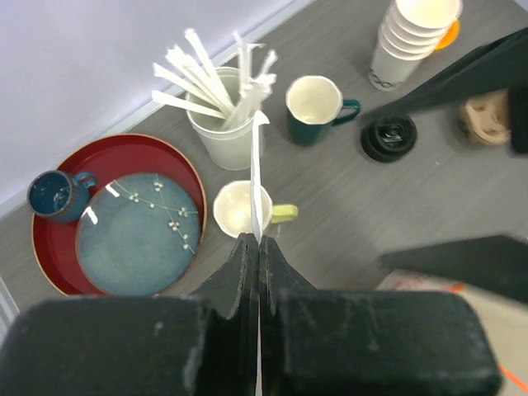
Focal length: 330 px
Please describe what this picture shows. The picture shows a view from above of a grey surface holding several mugs, a stack of white cups, a white container of slender white items and a round red tray, with dark gripper parts in the foreground.
i need the depth for the red tray at pixel (50,247)
Reply in plain English. Measured from the camera, the red tray at pixel (50,247) is 55.8 centimetres away.
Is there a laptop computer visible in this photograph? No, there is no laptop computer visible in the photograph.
I'd like to know the width of the blue mug at pixel (56,191). Reply in plain English. For the blue mug at pixel (56,191), the width is 9.0 centimetres.
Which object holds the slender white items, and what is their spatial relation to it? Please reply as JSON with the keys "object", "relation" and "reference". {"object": "slender white items", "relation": "in", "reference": "white container"}
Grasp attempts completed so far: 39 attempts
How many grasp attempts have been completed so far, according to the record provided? According to the record, 39 attempts have been completed so far.
